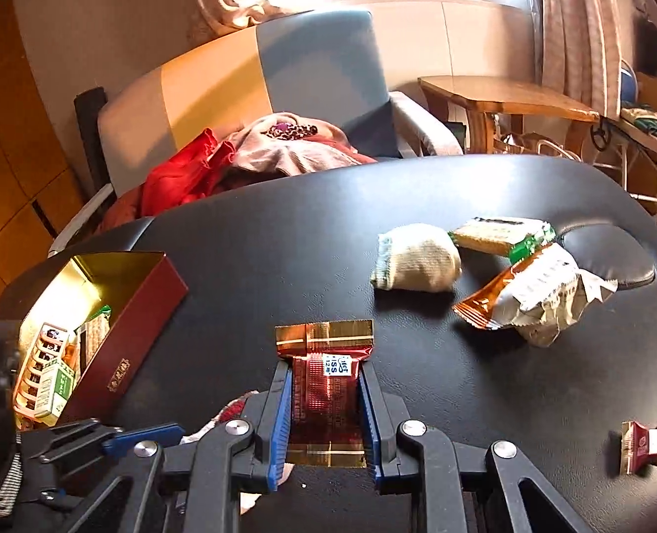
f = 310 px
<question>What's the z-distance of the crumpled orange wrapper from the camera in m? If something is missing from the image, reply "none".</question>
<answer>0.164</answer>
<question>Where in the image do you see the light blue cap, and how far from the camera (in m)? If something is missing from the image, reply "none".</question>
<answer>none</answer>
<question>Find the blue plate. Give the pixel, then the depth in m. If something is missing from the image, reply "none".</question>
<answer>none</answer>
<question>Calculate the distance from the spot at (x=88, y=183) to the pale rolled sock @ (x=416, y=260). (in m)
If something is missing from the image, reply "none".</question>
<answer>1.759</answer>
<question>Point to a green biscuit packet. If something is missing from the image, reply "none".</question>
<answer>(x=497, y=235)</answer>
